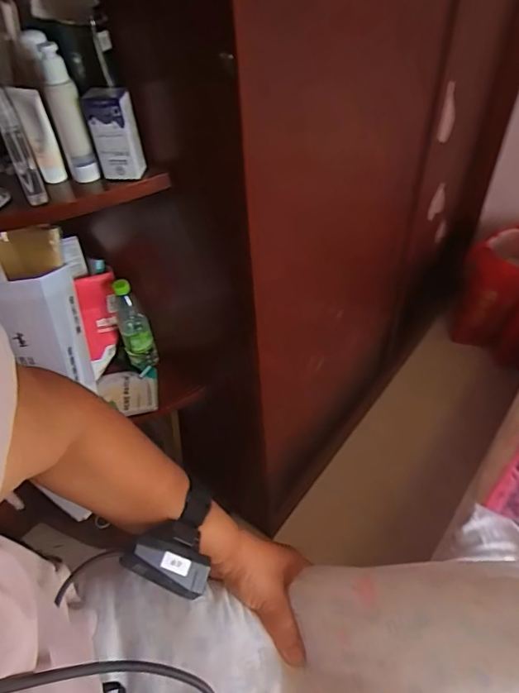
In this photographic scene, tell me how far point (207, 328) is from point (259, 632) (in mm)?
737

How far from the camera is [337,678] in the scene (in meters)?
0.381

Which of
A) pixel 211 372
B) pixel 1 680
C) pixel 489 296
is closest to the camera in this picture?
pixel 1 680

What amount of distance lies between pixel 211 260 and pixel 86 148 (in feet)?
1.292

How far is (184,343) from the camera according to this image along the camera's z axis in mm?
1092

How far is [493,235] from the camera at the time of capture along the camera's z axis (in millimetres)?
1755

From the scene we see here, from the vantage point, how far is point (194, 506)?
0.420 metres

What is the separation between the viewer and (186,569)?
15.21 inches

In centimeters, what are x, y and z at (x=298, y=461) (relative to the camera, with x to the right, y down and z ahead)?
(10.6, 31.0, 128.4)

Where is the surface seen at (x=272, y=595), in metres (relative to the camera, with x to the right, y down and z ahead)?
(0.012, 0.224, 0.430)

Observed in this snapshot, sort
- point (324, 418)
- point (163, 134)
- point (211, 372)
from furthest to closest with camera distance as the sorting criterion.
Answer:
point (324, 418), point (211, 372), point (163, 134)

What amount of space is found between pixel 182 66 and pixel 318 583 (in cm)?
60.1

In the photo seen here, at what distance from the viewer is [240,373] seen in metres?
1.108

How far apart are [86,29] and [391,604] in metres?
0.708

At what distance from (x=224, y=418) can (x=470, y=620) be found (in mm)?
821

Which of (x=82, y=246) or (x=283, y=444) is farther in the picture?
(x=283, y=444)

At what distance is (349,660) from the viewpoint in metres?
0.383

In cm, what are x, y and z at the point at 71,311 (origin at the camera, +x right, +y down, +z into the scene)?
(-35.1, -6.6, 89.1)

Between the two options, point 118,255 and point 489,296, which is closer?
point 118,255

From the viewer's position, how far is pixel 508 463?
3.276 feet

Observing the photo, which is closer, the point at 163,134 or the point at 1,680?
the point at 1,680

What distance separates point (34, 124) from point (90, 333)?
0.466 meters

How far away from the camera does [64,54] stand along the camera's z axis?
63.3 centimetres
